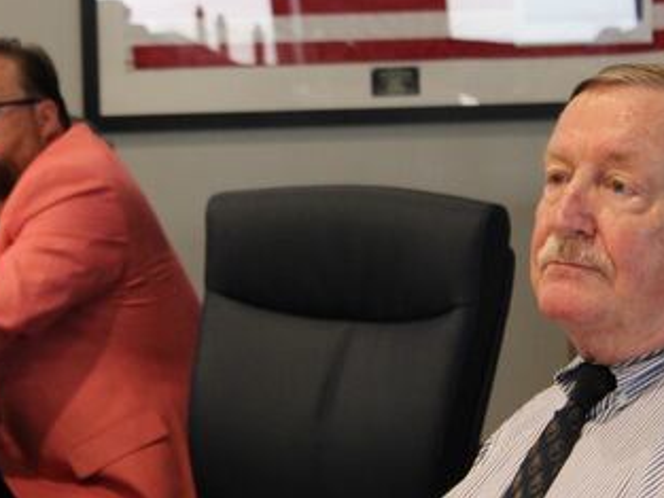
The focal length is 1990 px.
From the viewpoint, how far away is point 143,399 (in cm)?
344

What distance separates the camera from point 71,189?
349 centimetres

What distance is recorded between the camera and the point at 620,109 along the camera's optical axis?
1.98 meters

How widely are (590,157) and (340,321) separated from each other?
109 cm

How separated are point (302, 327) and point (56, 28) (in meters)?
2.61

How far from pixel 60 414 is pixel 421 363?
0.83 meters

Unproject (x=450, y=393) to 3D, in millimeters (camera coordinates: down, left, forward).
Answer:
(205, -168, 2822)

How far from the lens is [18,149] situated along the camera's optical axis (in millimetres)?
3719

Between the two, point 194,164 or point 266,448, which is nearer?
point 266,448

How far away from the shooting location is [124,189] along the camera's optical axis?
354cm

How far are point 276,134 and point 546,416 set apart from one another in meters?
3.45

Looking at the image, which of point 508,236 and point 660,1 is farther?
point 660,1

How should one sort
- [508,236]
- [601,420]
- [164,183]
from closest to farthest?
[601,420]
[508,236]
[164,183]

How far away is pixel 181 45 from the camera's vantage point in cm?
548

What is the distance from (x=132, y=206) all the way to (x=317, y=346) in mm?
654

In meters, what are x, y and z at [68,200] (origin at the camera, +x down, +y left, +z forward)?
(-0.09, 0.46, 3.48)

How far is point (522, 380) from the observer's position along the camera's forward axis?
18.7 ft

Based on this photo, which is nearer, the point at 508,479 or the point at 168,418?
the point at 508,479

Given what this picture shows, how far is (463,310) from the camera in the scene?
9.25 feet

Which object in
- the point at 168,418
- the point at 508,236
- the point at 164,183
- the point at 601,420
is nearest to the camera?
the point at 601,420

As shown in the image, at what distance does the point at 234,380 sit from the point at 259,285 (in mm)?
154

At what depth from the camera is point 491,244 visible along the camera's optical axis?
2.80 metres

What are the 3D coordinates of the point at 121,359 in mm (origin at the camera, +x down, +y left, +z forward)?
(194, 368, 3482)
